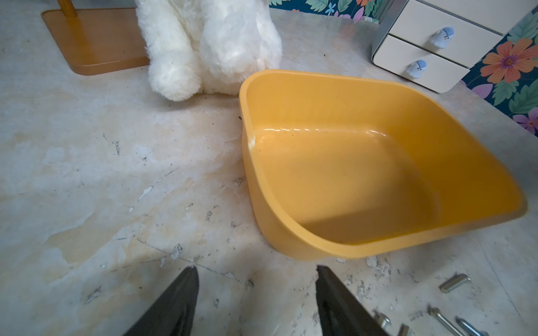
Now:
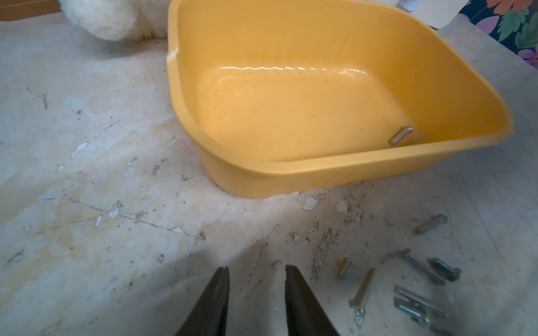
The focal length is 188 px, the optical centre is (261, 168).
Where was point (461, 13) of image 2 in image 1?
[459, 81]
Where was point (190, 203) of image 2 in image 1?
[239, 249]
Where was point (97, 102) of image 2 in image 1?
[159, 150]
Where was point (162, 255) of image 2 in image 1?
[217, 300]
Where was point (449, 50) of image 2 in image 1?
[459, 127]
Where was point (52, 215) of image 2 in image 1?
[123, 255]
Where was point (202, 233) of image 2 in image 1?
[250, 279]
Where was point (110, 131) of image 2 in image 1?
[170, 177]
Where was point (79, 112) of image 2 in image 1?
[145, 158]
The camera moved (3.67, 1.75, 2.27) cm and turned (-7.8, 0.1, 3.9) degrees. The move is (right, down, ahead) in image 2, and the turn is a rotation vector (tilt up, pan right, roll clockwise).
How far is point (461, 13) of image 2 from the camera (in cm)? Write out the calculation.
Match in image 1: (459, 81)
Lens distortion: small, but non-square pixels can throw off triangulation
Depth by eye ≈ 44.7 cm
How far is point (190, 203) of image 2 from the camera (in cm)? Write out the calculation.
Match in image 1: (239, 249)
Lens distortion: small
Without the rotation = (239, 249) rotated by (7.8, -0.1, -3.9) degrees = (244, 221)
Parallax in x = 244 - 190 = 54 px
Pixels from centre = 244 - 261 = -17 px
Depth = (focal length * move right - pixels from centre * move ahead) / parallax = (188 * 3.67 - (-17) * 2.27) / 54 = (689.96 - (-38.59)) / 54 = 728.55 / 54 = 13.5 cm
